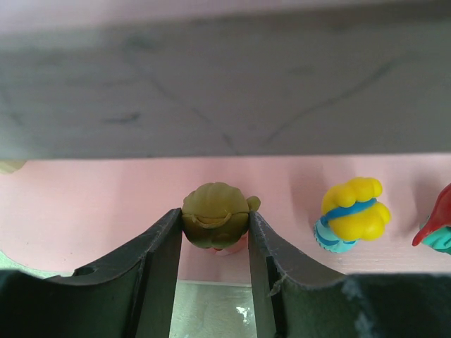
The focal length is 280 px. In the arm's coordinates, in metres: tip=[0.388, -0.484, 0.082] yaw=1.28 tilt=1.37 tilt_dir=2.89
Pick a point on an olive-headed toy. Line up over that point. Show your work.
Olive-headed toy: at (215, 224)
Spot straight below the gripper: (214, 216)
Error right in the image ≈ 0.005 m
Error up in the image ≈ -0.011 m
Image right, in the arm's axes = (cos(yaw), sin(yaw)) = (cos(1.28), sin(1.28)) = (0.287, 0.958)
Image up, in the arm's axes = (-sin(yaw), cos(yaw)) = (-0.958, 0.287)
Move = error right × image right + error up × image up = 0.005 × (0.287, 0.958) + (-0.011) × (-0.958, 0.287) = (0.012, 0.002) m
Target = tip + move = (0.388, -0.484) + (0.012, 0.002) = (0.400, -0.482) m
Length of the move = √(0.012² + 0.002²) = 0.012 m
Lined up to begin with (within 0.02 m)? 0.012 < 0.02, so yes
